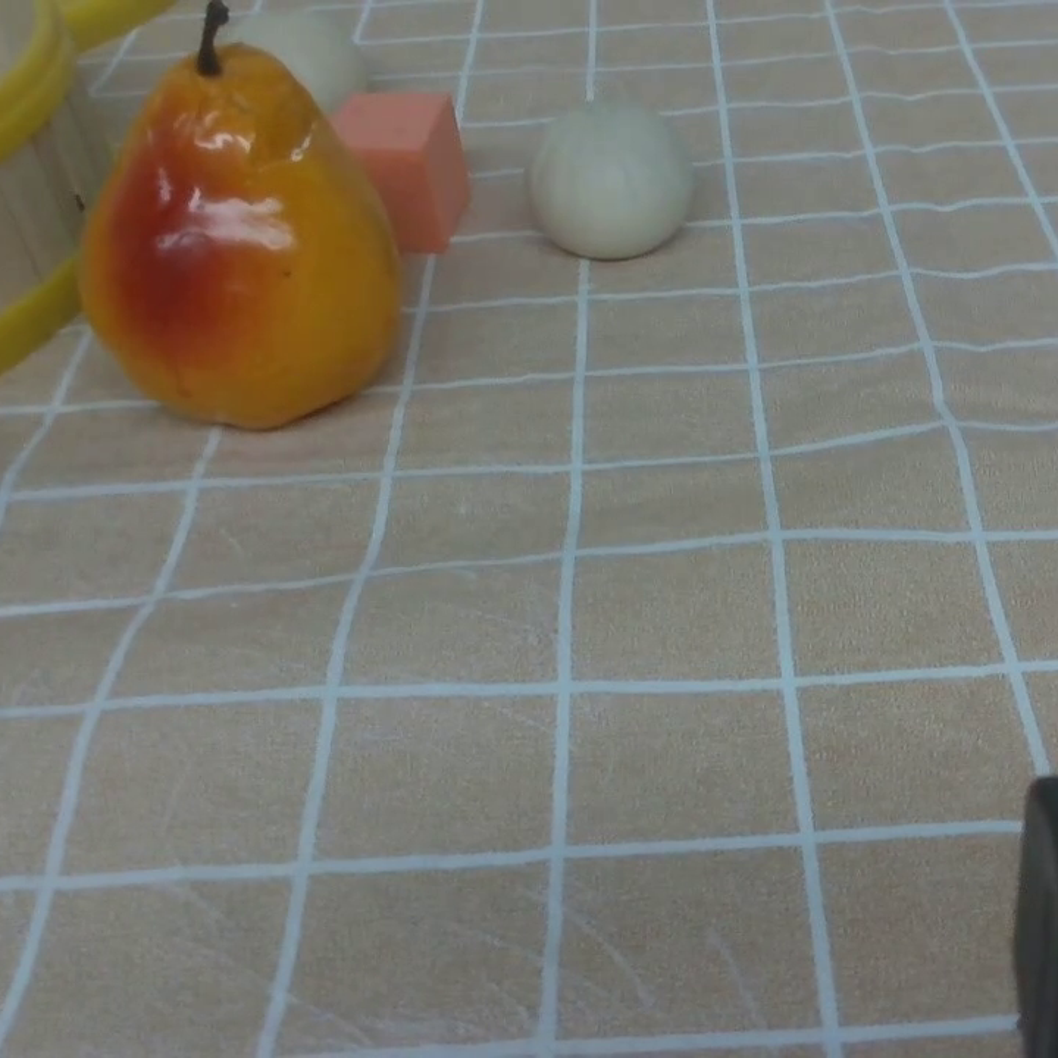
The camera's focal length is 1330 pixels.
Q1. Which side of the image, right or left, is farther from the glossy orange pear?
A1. right

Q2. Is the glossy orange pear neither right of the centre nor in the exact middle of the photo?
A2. yes

